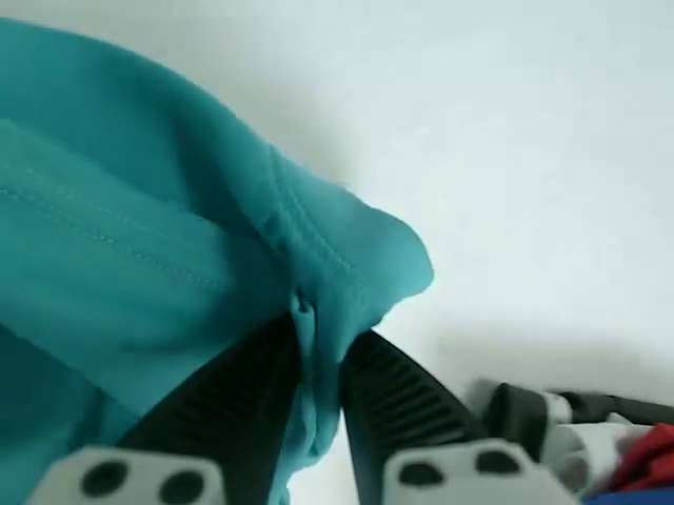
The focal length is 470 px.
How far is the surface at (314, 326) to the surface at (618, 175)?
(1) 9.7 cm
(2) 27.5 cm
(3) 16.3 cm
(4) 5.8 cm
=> (3)
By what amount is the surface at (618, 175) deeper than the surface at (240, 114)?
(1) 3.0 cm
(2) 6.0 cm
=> (1)
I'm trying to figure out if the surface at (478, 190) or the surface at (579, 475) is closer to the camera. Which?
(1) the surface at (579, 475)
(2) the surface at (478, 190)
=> (1)
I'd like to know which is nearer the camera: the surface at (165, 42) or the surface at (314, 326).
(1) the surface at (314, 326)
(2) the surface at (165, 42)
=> (1)
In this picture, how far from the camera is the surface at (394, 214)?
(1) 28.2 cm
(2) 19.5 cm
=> (2)
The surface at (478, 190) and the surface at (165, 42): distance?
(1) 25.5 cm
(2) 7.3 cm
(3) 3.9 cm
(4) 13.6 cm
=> (4)
